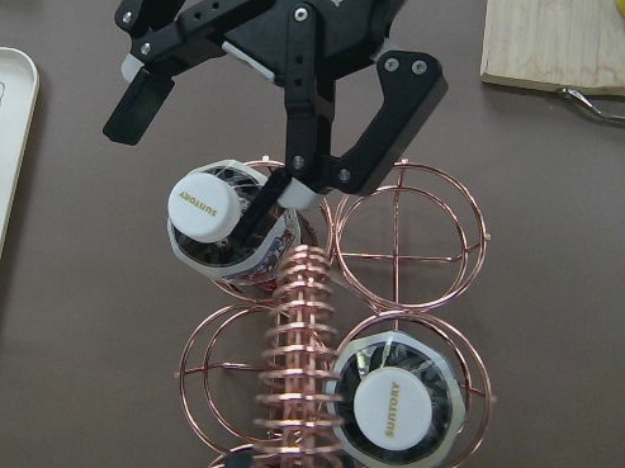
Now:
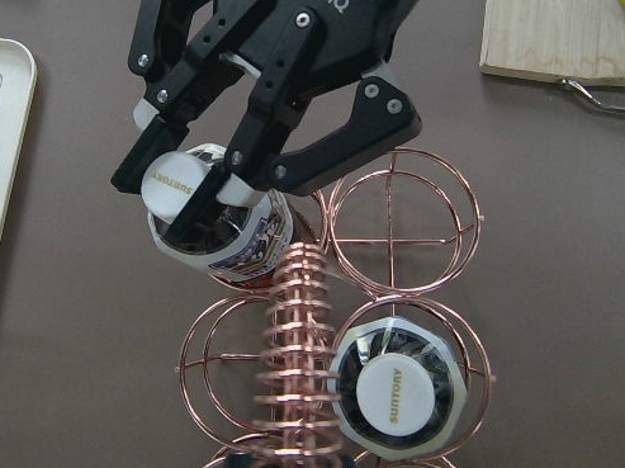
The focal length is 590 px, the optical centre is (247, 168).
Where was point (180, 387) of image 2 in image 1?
[179, 394]
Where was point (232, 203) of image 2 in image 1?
moved
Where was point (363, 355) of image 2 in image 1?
[361, 370]
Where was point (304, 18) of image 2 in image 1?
moved
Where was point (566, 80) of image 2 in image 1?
[566, 89]
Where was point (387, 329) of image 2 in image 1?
[387, 342]
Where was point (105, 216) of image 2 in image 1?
[107, 225]
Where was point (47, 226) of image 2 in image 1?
[48, 235]
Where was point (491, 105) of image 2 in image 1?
[491, 115]
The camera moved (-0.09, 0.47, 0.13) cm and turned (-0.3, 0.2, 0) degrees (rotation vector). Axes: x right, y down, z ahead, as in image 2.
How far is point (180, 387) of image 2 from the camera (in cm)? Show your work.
Match in image 1: (179, 394)
Lens distortion: small
With the camera's turn undone = (179, 394) rotated by (0.3, -0.2, 0) degrees = (177, 391)
Disparity in y = 391 - 387 = 4 px, too small to triangulate
Depth by eye: about 44.9 cm
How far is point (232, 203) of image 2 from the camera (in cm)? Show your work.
Match in image 1: it moved, so can't triangulate
Depth by eye: about 23.6 cm
